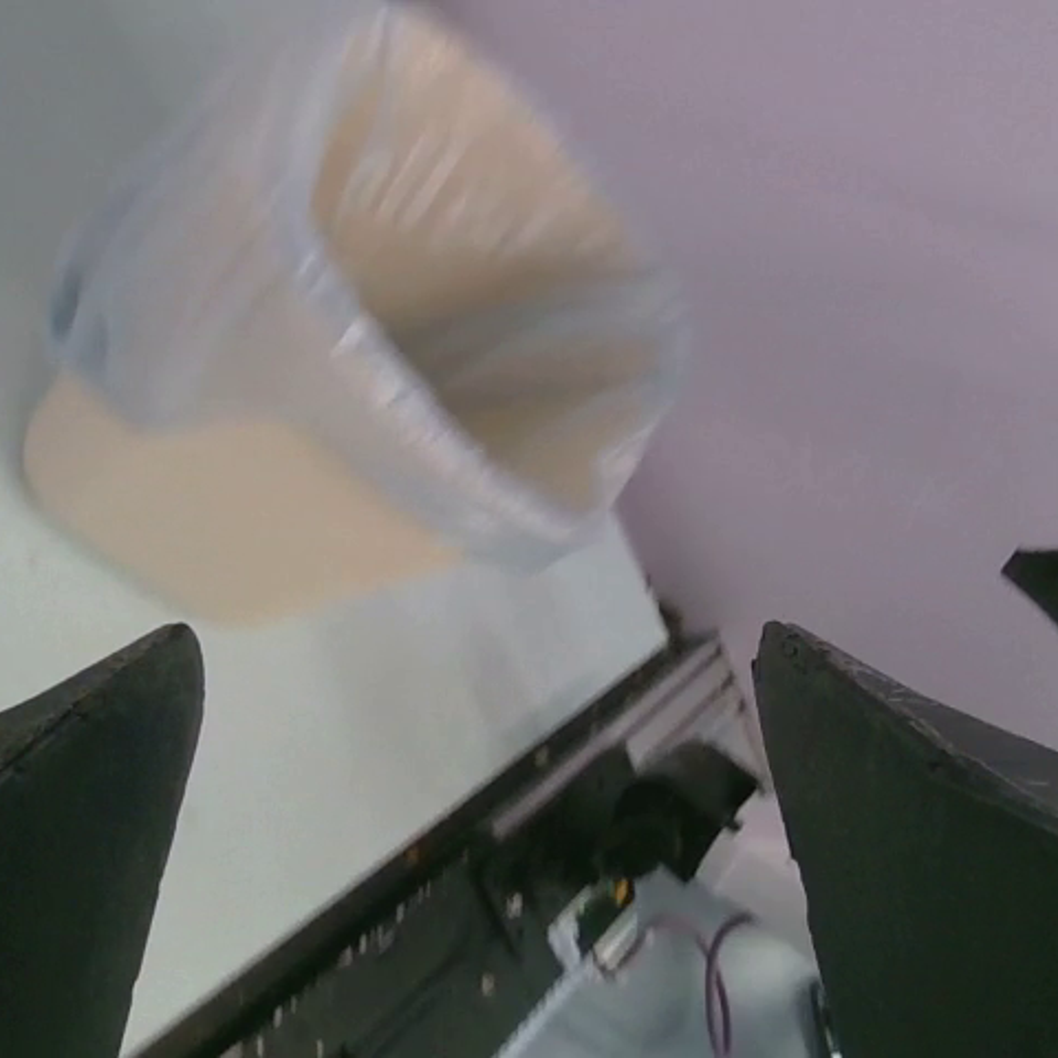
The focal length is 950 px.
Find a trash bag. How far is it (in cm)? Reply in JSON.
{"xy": [305, 270], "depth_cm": 31.9}
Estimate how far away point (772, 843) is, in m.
0.594
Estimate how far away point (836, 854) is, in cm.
11.6
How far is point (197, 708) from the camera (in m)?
0.146
